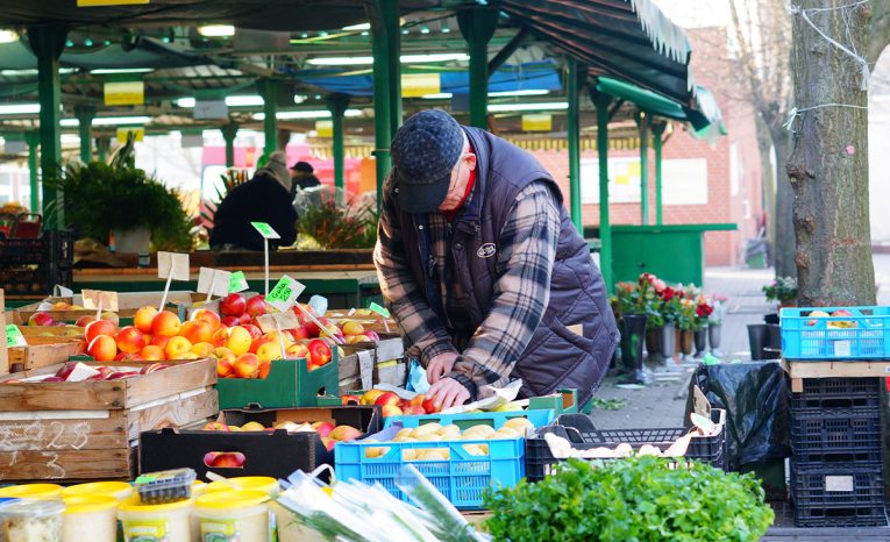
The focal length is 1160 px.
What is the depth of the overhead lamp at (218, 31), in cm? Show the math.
Endpoints: (197, 30), (235, 30)
True size ≈ 36.2 cm
Size in pixels = 235 − 197 = 38 px
Depth = focal length × true size / size in pixels = 1160 × 36.2 / 38 = 1105.1 cm
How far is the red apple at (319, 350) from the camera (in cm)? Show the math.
Endpoints: (318, 338), (318, 366)
True size ≈ 11.3 cm
Size in pixels = 366 − 338 = 28 px
Depth = focal length × true size / size in pixels = 1160 × 11.3 / 28 = 468.1 cm
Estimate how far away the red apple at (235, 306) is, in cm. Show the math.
Endpoints: (219, 304), (246, 305)
True size ≈ 12.6 cm
Size in pixels = √((246 − 219)² + (305 − 304)²) = 27 px
Depth = focal length × true size / size in pixels = 1160 × 12.6 / 27 = 541.3 cm
